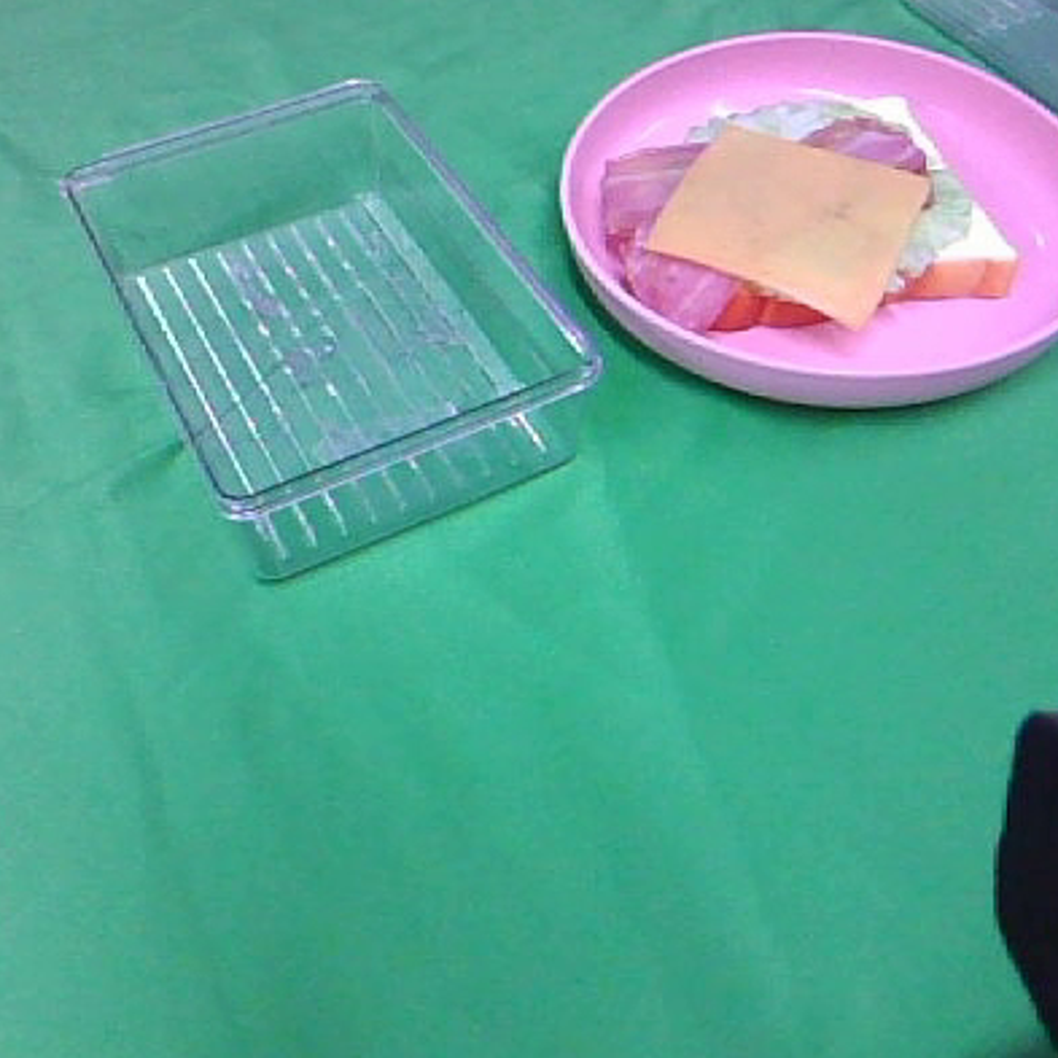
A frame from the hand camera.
the cheese @ x=792, y=216, width
=> About 8.6 centimeters.
Now find how far the plate @ x=1018, y=160 is from the cheese @ x=792, y=216.
=> About 11.2 centimeters.
What depth would a depth sensor at the camera report for the plate?
=> About 54.6 centimeters.
